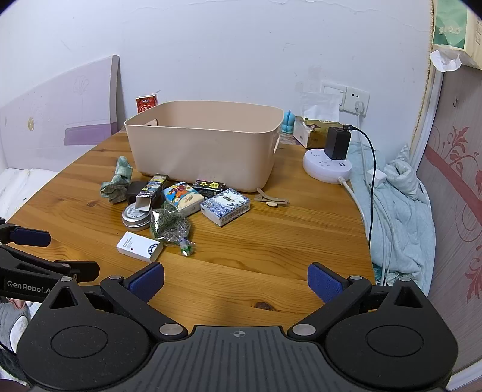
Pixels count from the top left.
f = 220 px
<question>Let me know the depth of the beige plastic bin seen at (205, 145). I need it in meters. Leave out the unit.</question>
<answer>0.339</answer>
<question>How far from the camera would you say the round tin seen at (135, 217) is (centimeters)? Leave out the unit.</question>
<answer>31.0</answer>
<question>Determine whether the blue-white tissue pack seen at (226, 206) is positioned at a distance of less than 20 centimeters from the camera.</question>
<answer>No.</answer>
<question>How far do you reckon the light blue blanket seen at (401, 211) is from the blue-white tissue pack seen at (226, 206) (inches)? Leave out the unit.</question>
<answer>19.3</answer>
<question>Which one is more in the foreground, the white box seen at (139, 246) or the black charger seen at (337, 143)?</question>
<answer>white box</answer>
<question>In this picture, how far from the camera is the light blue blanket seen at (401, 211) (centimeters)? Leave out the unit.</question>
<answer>49.6</answer>
